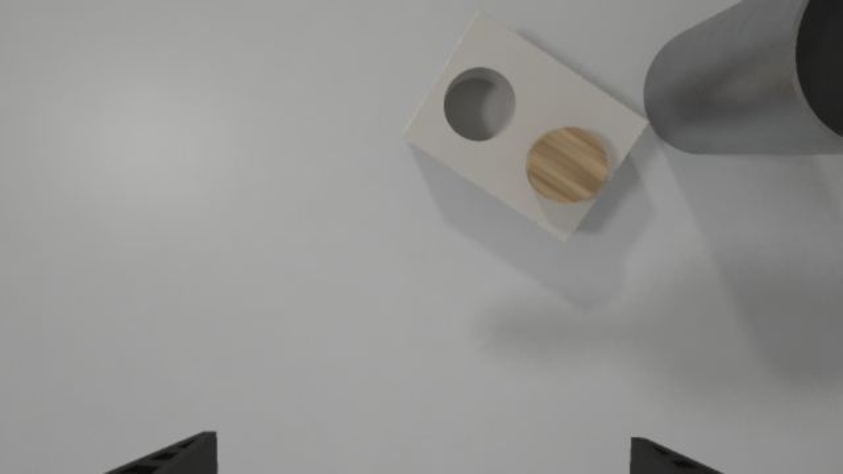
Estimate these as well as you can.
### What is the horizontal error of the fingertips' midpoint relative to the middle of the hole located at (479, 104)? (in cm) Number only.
9.0

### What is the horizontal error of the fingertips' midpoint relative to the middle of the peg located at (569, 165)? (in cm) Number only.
8.2

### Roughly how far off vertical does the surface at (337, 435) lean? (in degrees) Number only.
90

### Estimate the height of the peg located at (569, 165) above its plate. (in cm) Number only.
1.1

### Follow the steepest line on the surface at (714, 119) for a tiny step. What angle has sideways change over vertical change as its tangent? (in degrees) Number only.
0

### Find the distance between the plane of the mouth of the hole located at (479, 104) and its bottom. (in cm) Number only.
2.6

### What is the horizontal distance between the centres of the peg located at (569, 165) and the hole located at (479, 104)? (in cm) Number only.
3.7

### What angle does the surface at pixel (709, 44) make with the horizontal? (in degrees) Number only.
90

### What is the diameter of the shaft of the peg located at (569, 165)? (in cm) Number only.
2.6

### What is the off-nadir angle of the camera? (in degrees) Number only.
9

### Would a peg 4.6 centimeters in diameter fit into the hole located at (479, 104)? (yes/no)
No

